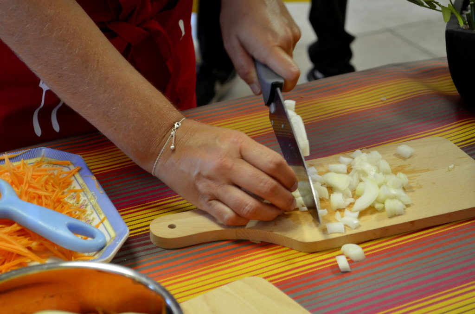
Operator: Estimate the true distance between the chopped onion piece seen at <300, 135> and the chef's knife seen at <287, 135>.
[A] 2.4 inches
[B] 3.5 inches
[C] 1.6 inches
[D] 5.2 inches
Robot: C
